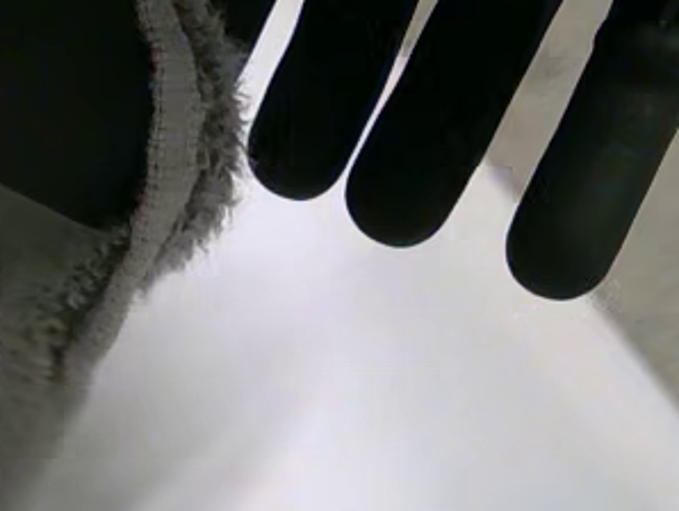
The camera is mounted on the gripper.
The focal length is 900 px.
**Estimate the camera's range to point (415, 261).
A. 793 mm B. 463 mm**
B. 463 mm

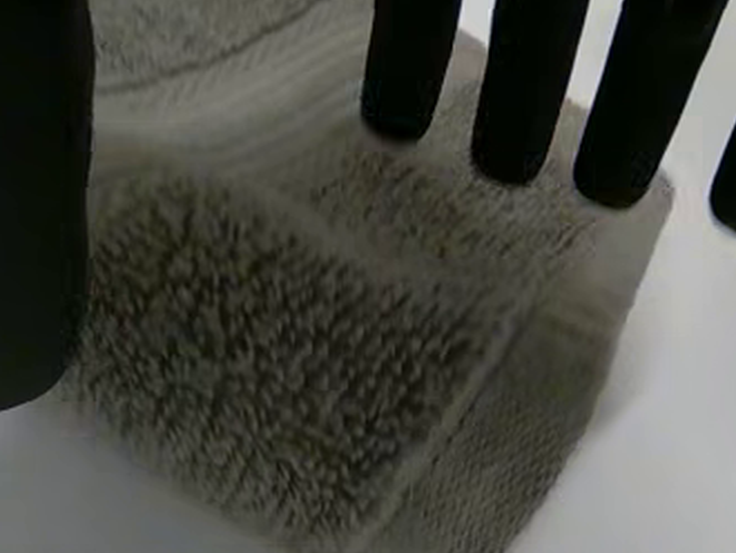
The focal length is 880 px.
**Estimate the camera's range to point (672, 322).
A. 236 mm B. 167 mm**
A. 236 mm

